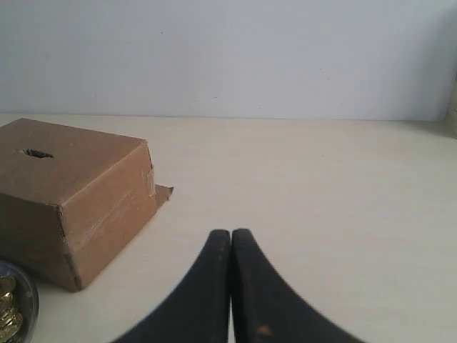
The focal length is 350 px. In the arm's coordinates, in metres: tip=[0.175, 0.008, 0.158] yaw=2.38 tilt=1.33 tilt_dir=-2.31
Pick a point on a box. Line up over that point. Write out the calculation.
Box: at (79, 192)
Where the gripper would land: below the image
Gap right in the image ≈ -0.133 m
Gap up in the image ≈ 0.157 m
Image right, in the arm's axes = (cos(yaw), sin(yaw)) = (cos(2.38), sin(2.38)) = (-0.724, 0.690)
Image up, in the arm's axes = (-sin(yaw), cos(yaw)) = (-0.690, -0.724)
Move = gap right · image right + gap up · image up = -0.133 · (-0.724, 0.690) + 0.157 · (-0.690, -0.724) = (-0.012, -0.205) m
Target = tip + move = (0.175, 0.008) + (-0.012, -0.205) = (0.163, -0.197) m
Distance to move = √((-0.012)² + (-0.205)²) = 0.205 m
Lined up before moving (within 0.02 m)? 0.205 ≥ 0.02, so no
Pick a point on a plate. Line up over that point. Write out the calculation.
Plate: at (29, 299)
Where the gripper would land: below the image
Gap right in the image ≈ -0.185 m
Gap up in the image ≈ 0.113 m
Image right, in the arm's axes = (cos(yaw), sin(yaw)) = (cos(2.38), sin(2.38)) = (-0.724, 0.690)
Image up, in the arm's axes = (-sin(yaw), cos(yaw)) = (-0.690, -0.724)
Move = gap right · image right + gap up · image up = -0.185 · (-0.724, 0.690) + 0.113 · (-0.690, -0.724) = (0.056, -0.209) m
Target = tip + move = (0.175, 0.008) + (0.056, -0.209) = (0.231, -0.201) m
Distance to move = √(0.056² + (-0.209)²) = 0.216 m
Lined up before moving (within 0.02 m)? 0.216 ≥ 0.02, so no
